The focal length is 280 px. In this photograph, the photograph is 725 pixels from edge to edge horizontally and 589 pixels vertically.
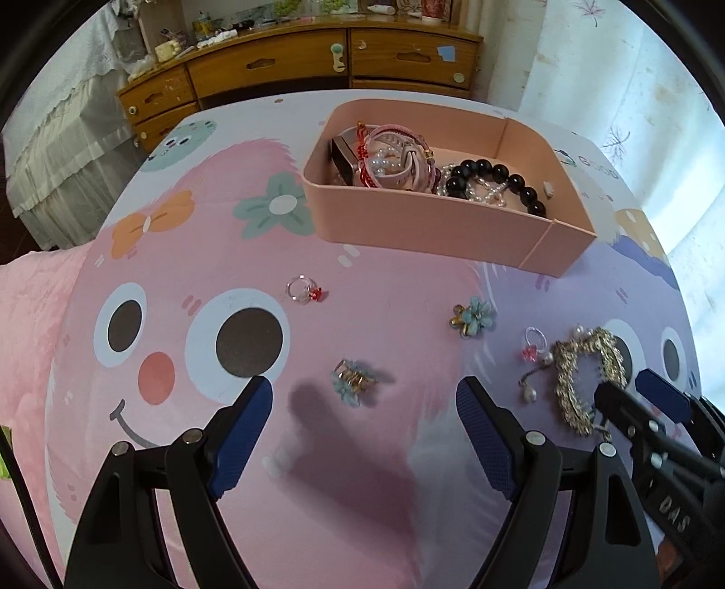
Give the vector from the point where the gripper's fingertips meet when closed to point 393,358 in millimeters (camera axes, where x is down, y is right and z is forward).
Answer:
(-9, 17, 11)

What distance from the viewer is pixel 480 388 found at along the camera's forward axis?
0.098 meters

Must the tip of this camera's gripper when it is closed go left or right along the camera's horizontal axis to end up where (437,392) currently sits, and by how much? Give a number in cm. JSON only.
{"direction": "right", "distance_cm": 3.9}

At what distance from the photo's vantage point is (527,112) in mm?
346

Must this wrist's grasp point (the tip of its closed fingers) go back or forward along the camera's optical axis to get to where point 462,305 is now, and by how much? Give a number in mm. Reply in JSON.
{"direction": "forward", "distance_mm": 23}

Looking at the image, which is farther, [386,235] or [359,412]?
[386,235]

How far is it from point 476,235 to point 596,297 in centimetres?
11.7

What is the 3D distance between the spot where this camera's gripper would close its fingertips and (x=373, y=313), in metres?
0.039

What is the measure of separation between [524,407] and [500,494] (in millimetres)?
49

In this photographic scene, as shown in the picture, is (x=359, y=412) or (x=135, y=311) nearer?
(x=359, y=412)

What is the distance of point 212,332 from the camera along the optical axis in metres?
0.149

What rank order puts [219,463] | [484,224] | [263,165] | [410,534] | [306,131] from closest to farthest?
[219,463] → [410,534] → [484,224] → [263,165] → [306,131]

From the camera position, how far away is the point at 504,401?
0.129m

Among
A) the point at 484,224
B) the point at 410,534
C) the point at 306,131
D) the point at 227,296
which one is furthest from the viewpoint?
the point at 306,131

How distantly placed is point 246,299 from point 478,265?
0.145 m

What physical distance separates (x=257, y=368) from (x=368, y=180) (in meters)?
0.128

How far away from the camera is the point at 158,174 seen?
0.749ft

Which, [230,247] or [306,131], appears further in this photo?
[306,131]

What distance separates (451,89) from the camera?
574 millimetres

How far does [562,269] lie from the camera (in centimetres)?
15.2

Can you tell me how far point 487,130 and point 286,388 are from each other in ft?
0.829

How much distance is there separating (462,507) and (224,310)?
0.172 m

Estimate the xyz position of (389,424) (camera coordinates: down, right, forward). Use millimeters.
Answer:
(57, 14, 127)

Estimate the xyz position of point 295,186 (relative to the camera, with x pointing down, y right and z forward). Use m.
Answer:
(-0.094, -0.051, 0.199)

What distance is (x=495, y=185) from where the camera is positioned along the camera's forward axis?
0.635 ft

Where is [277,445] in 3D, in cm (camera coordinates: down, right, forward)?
(6.9, -4.2, 12.2)

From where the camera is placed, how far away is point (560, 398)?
0.123 metres
